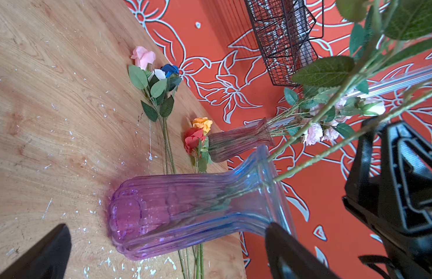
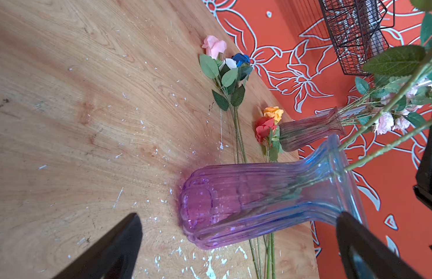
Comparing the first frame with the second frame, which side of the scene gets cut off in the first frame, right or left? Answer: Left
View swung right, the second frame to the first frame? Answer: Yes
